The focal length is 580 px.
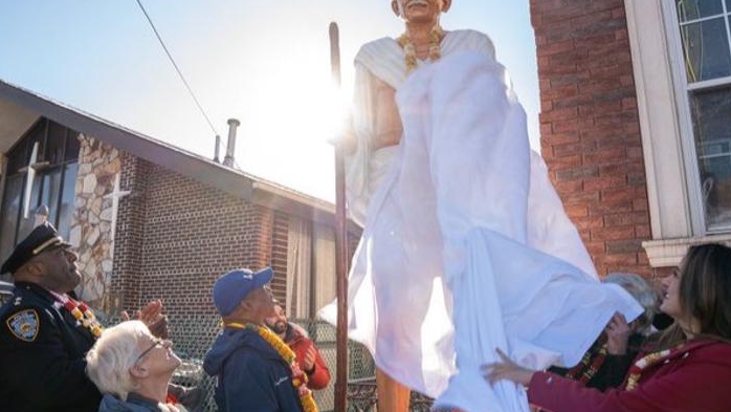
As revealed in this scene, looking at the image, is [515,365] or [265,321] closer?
[515,365]

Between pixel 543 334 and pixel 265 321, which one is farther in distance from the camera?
pixel 265 321

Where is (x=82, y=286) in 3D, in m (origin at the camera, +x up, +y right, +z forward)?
(-1.53, -5.38, 11.15)

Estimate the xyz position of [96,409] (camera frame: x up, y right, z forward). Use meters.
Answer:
(-0.90, -1.19, 2.61)

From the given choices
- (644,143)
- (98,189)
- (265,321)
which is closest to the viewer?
(265,321)

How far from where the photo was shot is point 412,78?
2.27 m

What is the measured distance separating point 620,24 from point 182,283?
8.52 m

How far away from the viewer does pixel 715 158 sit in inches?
150

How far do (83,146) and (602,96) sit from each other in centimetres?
1115

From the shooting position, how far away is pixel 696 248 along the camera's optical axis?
1.92 m

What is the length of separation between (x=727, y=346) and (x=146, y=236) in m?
10.9

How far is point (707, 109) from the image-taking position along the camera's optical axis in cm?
391

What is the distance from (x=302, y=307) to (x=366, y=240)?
8.71 meters

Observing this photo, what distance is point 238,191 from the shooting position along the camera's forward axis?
31.7 ft

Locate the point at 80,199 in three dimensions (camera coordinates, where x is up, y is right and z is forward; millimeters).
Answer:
(128, -5806, 11959)

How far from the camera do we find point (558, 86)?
4220 millimetres

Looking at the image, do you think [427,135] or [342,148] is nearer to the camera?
[427,135]

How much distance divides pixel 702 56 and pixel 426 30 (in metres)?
2.40

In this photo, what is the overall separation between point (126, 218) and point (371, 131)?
9547mm

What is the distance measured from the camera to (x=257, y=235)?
9.81 meters

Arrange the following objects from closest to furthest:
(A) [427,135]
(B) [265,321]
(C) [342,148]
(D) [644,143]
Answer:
1. (A) [427,135]
2. (C) [342,148]
3. (B) [265,321]
4. (D) [644,143]

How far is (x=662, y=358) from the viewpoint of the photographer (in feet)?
6.03

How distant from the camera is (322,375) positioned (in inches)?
136
